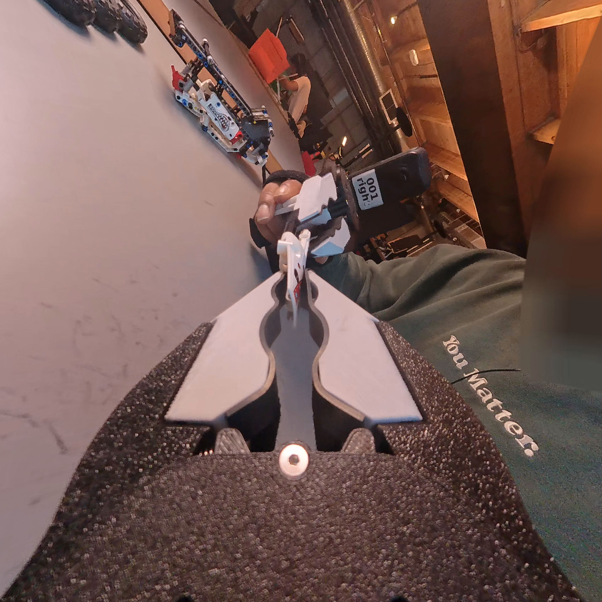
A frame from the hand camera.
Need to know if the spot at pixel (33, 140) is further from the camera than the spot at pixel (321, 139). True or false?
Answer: False.
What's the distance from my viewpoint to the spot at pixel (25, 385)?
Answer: Around 3.9 in.
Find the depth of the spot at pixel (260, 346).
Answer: Around 3.4 in.
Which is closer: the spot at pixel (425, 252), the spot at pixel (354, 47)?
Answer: The spot at pixel (425, 252).
